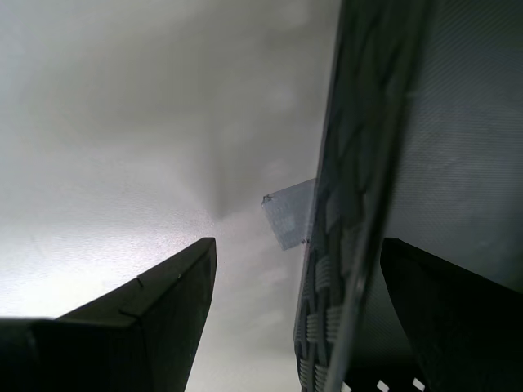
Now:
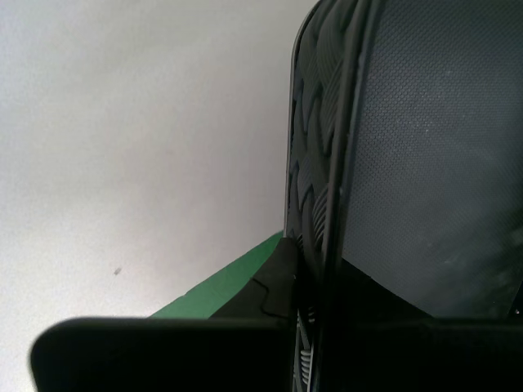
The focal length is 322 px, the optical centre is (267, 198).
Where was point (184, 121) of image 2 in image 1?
out of view
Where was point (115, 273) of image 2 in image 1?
out of view
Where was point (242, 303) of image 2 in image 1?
on the gripper
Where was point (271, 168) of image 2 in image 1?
out of view
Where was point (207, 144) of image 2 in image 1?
out of view
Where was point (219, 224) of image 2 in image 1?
out of view
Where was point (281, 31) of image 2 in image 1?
out of view
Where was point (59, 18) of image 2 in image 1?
out of view
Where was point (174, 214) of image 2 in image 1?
out of view
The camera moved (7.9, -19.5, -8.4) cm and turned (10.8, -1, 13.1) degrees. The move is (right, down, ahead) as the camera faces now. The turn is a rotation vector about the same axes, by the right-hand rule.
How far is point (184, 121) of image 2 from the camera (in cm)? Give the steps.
Match in image 1: out of view, so can't triangulate
Depth ≈ 15.6 cm
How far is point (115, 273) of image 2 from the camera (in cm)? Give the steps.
Match in image 1: out of view, so can't triangulate
Depth ≈ 16.7 cm
